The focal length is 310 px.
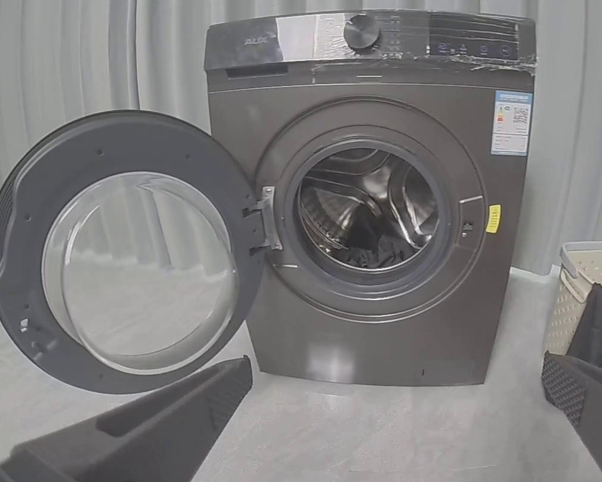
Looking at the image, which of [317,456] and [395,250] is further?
[395,250]

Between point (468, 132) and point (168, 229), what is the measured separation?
4.286 feet

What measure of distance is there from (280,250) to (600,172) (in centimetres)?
118.1

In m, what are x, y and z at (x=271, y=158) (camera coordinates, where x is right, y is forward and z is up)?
(-0.060, 0.584, 0.155)

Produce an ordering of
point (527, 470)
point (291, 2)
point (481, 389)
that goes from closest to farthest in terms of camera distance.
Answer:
point (527, 470) → point (481, 389) → point (291, 2)

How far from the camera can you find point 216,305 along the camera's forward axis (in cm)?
55.2

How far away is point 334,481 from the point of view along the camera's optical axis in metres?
0.567

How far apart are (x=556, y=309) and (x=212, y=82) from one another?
960 mm

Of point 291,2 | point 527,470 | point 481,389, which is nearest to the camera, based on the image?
point 527,470

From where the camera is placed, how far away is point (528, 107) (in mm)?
386

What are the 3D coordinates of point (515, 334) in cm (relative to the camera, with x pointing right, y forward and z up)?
(65.8, 81.2, -32.5)

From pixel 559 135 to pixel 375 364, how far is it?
1.000 metres

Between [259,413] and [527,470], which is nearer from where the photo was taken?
[527,470]

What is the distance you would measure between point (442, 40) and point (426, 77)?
6.8cm

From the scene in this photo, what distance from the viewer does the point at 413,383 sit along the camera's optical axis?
722mm

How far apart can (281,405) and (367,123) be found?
27.65 inches

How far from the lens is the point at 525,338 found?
2.579ft

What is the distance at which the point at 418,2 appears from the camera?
782 mm

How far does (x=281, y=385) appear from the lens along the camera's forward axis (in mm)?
829

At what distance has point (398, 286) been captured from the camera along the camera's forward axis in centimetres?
61.5

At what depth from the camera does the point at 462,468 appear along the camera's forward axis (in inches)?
20.37

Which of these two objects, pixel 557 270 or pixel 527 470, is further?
pixel 557 270

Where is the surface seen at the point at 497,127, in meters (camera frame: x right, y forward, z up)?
(0.321, 0.419, 0.189)
